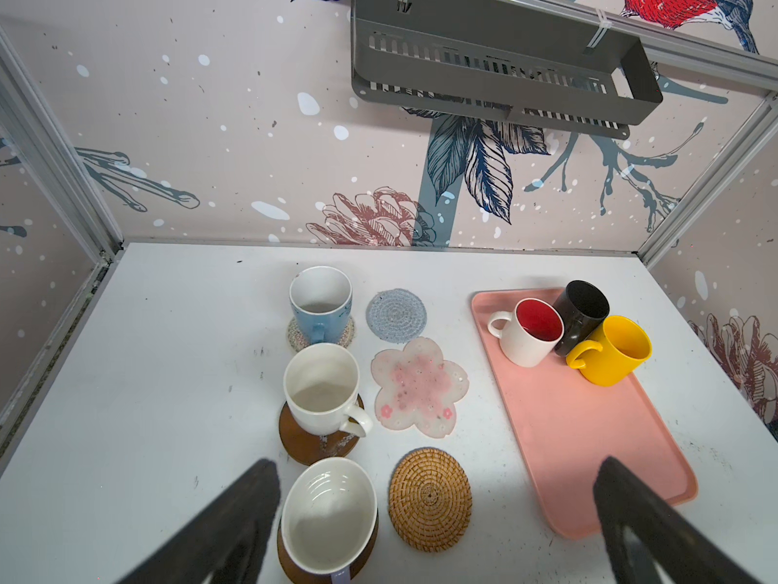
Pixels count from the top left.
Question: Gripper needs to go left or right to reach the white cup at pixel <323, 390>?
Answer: left

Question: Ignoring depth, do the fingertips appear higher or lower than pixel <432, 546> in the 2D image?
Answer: higher

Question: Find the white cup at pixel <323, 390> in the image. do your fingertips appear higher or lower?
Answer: lower

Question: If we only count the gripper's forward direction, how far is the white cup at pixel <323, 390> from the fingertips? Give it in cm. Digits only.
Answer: 27

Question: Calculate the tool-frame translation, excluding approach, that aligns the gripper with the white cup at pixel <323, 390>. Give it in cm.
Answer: left by 14; down by 22

